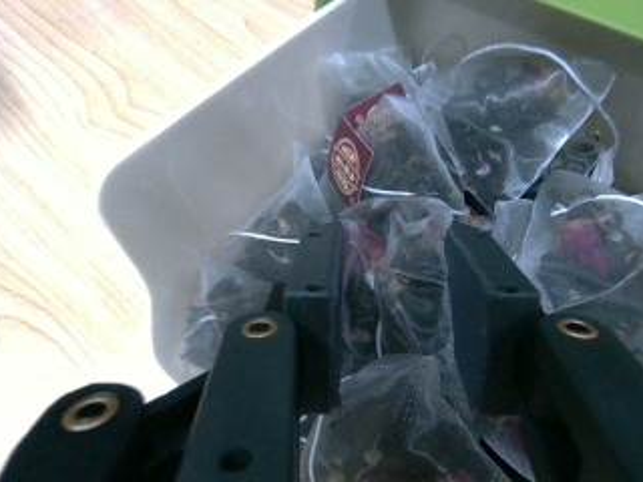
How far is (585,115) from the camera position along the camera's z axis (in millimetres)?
109

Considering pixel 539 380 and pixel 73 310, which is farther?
pixel 73 310

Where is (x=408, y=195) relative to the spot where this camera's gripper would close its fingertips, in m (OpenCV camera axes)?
(0.007, -0.018, 0.003)

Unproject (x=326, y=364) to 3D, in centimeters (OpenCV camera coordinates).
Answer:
(0.1, 2.1, 7.4)

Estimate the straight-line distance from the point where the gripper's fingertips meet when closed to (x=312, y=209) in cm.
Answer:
2.7

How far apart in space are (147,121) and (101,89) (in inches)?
1.87

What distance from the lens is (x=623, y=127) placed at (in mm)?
124

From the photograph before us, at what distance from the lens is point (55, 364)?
18.9 centimetres

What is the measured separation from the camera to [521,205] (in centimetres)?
10.6

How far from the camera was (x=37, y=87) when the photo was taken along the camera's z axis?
0.291 m

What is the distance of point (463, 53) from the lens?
0.145 metres

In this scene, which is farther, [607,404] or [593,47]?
[593,47]

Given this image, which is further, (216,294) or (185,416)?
(216,294)

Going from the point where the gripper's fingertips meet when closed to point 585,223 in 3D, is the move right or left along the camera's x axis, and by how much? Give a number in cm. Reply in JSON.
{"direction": "right", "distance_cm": 4.5}

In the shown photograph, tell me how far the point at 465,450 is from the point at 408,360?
20 millimetres

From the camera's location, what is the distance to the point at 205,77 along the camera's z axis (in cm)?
29.1

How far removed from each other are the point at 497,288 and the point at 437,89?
0.069 metres

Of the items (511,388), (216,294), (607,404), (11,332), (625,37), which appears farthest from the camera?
(11,332)

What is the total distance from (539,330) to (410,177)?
6.1cm

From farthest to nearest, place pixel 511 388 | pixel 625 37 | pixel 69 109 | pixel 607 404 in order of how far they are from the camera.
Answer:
pixel 69 109, pixel 625 37, pixel 511 388, pixel 607 404

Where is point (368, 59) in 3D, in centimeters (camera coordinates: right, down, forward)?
(1.5, -5.7, 13.7)

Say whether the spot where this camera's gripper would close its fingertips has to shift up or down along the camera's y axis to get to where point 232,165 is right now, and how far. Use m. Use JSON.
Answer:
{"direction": "up", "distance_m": 0.027}

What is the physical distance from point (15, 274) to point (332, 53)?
7.21 inches

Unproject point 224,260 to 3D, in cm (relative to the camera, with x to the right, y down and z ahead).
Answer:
(-2.7, 0.5, 12.6)

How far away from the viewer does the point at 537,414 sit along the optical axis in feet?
0.215

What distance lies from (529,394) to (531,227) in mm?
47

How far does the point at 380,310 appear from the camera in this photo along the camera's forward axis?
0.089m
